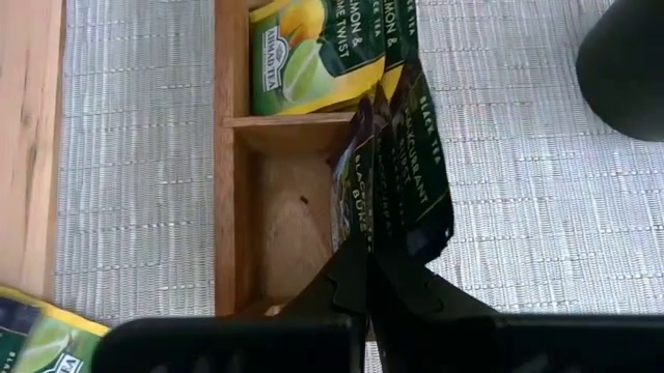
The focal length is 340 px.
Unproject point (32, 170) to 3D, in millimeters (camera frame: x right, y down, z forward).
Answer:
(-163, -9, 177)

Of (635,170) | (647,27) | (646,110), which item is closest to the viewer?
(647,27)

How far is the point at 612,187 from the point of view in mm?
182

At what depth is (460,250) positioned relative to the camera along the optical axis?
0.573ft

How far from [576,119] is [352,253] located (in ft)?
0.576

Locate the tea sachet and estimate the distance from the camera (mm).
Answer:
(399, 171), 106 mm

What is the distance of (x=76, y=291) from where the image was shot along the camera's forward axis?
16.7 centimetres

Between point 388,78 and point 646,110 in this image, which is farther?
point 646,110

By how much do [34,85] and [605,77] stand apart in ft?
1.010

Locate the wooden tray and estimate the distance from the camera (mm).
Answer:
[233, 208], 130 mm

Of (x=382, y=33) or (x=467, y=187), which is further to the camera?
(x=467, y=187)

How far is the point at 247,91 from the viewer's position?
0.158 metres

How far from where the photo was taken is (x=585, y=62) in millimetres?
185

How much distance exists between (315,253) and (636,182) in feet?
0.589

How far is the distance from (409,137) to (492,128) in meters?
0.103

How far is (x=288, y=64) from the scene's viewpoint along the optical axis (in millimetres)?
151

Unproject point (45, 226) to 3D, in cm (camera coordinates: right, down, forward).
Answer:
(-15.2, 2.1, 17.2)

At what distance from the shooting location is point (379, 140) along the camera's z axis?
11.6cm

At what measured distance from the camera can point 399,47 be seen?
5.07 inches
